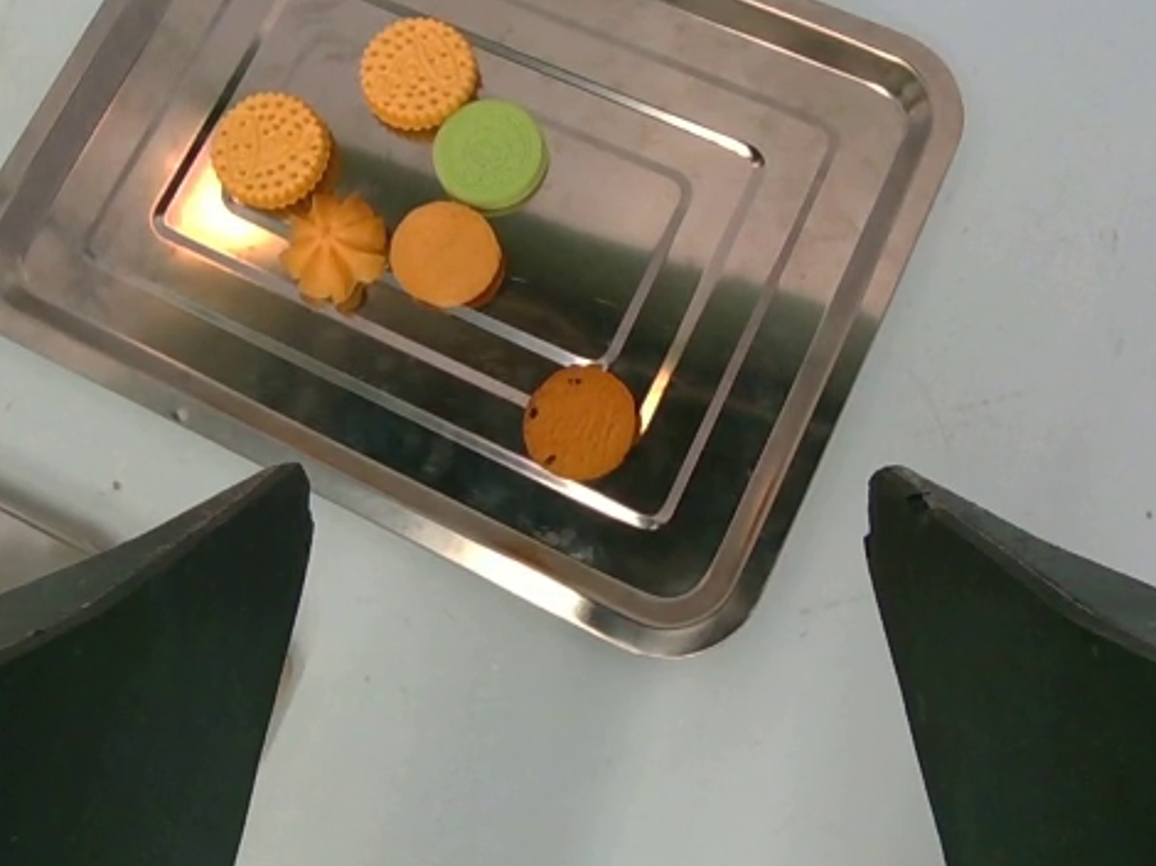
Query: In a smallest-to-largest lineup, would putting the orange cookie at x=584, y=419 after the small steel tray at x=753, y=143 be a mistake?
Result: yes
Query: To get the small steel tray at x=753, y=143 more centred, should the arm rotate the camera a bit left?
Result: no
Query: A slot cut to match the width of the orange cookie is used for the small steel tray at x=753, y=143. Is the slot too narrow or too wide for it?
Result: too narrow
